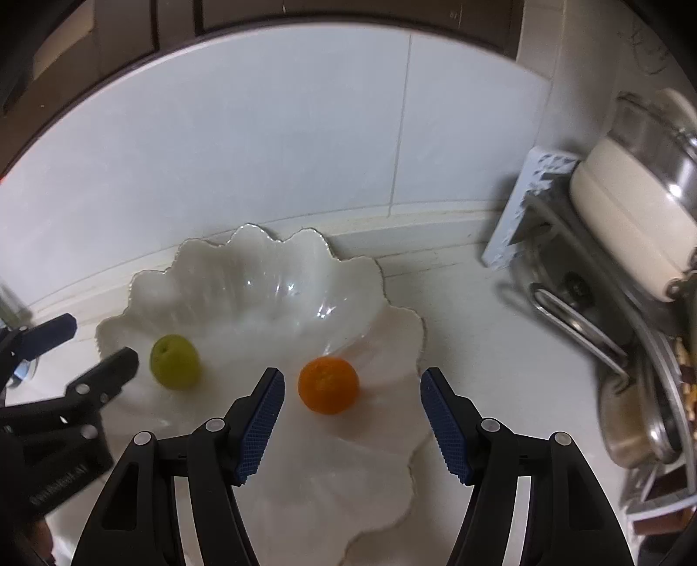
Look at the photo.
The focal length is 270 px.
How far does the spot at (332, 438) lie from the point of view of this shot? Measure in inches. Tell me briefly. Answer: About 7.3 inches from the camera.
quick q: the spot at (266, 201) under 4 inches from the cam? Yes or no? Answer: no
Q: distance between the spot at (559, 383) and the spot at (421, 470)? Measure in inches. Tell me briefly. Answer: My estimate is 7.1 inches.
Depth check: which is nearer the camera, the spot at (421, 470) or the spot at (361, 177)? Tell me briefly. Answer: The spot at (421, 470) sits closer.
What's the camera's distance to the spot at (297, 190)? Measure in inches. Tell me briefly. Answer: I'd estimate 9.2 inches.
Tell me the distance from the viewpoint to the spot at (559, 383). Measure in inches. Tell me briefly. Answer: Roughly 8.6 inches.
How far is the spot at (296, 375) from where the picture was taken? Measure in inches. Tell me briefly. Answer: Approximately 8.6 inches.
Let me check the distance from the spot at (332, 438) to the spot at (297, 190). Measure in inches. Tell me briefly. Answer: They're about 8.5 inches apart.
